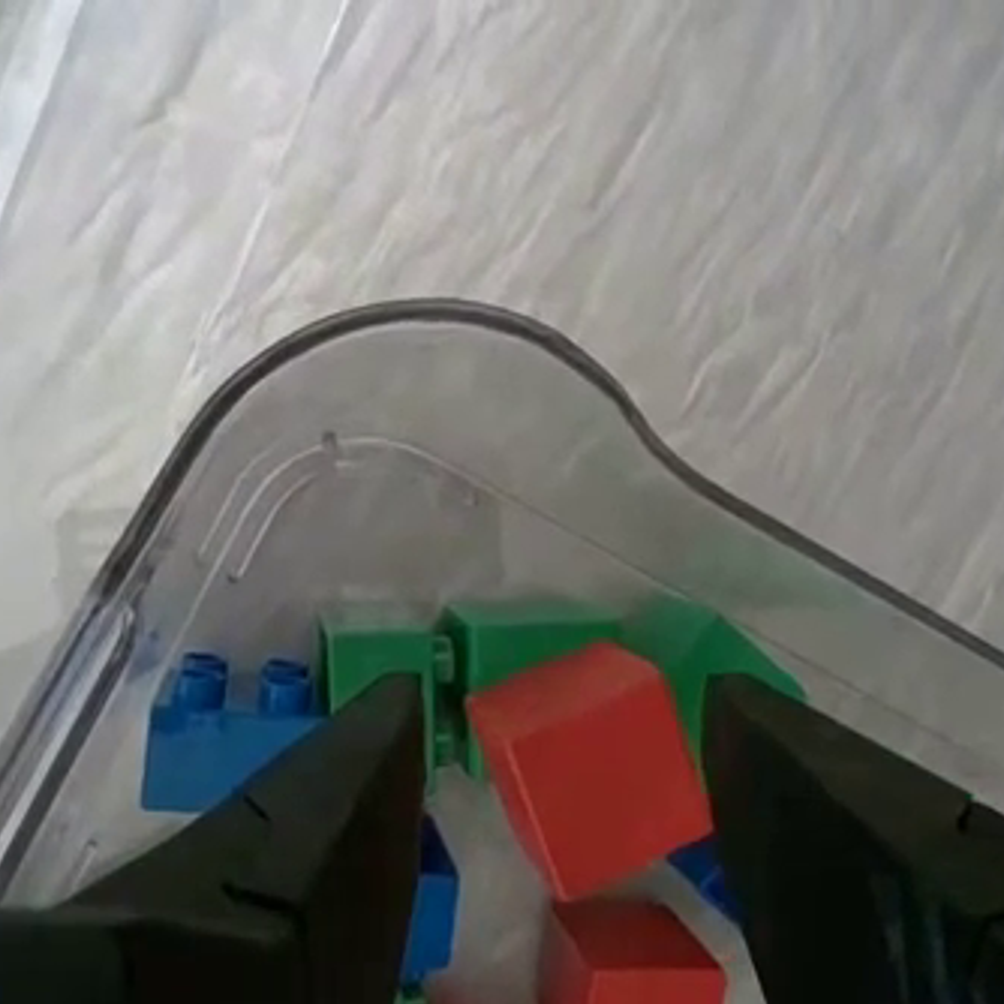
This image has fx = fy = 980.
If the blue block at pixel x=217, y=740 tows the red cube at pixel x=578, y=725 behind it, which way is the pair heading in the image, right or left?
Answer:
Left
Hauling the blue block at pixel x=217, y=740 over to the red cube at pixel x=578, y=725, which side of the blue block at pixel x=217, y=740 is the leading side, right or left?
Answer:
Right
